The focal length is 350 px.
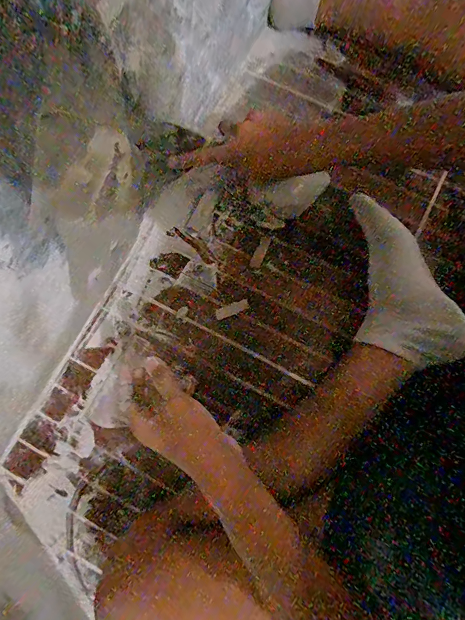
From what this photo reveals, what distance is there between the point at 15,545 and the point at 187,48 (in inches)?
23.21

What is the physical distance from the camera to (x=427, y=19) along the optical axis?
469 millimetres

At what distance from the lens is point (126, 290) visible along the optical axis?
480 mm

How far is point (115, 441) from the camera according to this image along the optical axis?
0.440 m

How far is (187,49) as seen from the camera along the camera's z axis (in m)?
0.397

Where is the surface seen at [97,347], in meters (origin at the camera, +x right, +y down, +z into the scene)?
(-0.178, 0.049, 0.462)

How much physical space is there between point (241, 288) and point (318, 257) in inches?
4.40

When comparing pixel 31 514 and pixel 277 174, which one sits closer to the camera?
pixel 31 514

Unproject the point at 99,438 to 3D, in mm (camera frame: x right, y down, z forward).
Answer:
(-167, 162, 441)

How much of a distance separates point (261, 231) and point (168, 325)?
0.184 metres

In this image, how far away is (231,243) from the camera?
49.4cm

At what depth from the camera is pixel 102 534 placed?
41.8cm

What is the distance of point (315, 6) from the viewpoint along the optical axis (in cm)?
54.0

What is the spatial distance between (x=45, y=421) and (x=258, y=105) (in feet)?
1.790

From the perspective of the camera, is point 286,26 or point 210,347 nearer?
point 210,347

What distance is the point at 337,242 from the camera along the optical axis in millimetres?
473

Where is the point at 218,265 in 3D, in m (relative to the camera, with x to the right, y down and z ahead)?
(-0.020, -0.062, 0.488)

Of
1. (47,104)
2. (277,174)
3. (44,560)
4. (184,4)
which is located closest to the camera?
(47,104)

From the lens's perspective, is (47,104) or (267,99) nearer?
(47,104)

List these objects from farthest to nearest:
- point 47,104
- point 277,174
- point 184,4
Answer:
point 277,174, point 184,4, point 47,104

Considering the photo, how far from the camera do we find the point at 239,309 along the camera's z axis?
1.552ft

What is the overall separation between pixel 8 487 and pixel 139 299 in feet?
0.900

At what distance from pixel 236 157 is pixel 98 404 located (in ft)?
1.301
